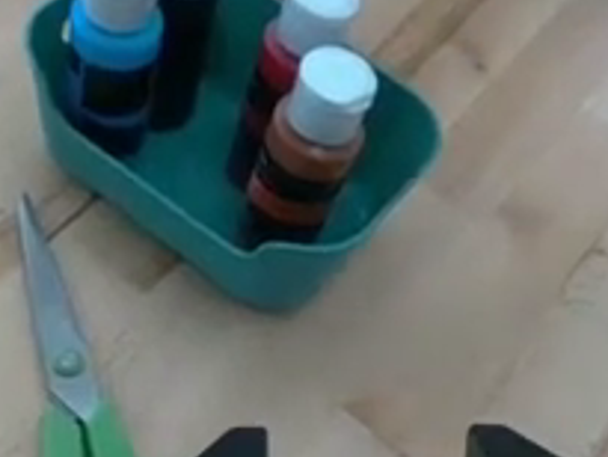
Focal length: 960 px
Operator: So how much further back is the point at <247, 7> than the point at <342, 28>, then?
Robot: About 2.6 inches
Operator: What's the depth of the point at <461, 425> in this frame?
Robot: About 14.9 inches
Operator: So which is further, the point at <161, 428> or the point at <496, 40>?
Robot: The point at <496, 40>
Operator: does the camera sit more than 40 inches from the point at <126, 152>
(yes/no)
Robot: No
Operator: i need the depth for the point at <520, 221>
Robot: About 17.8 inches
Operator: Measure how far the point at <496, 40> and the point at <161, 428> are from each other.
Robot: About 11.7 inches
